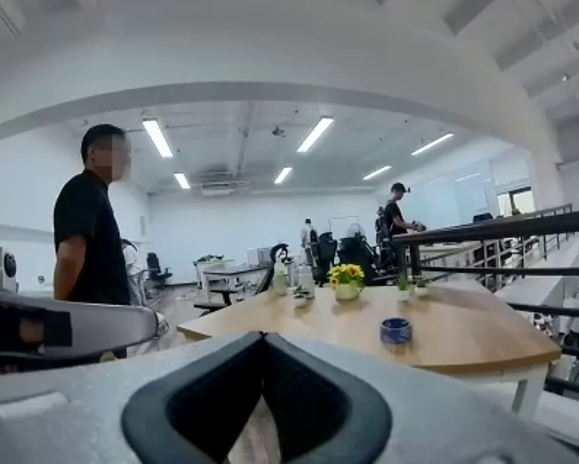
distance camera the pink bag not found
Estimate how far from the lens the tape is. 0.53m
